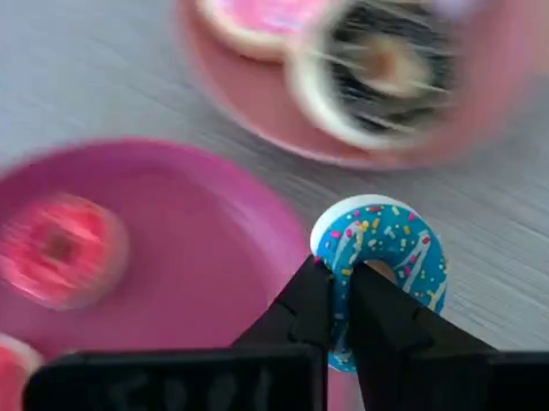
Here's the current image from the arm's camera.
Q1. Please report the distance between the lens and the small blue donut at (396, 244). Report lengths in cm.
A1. Maybe 9.5 centimetres.

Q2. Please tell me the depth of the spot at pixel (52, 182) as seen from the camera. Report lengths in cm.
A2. I'd say 19.3 centimetres.

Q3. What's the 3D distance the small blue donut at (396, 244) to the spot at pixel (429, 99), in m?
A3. 0.118 metres or so.

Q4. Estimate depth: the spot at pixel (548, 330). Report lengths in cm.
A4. About 19.2 centimetres.

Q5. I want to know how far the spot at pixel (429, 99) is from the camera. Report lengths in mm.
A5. Maybe 183 millimetres.

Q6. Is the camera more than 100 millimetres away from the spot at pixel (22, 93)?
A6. yes

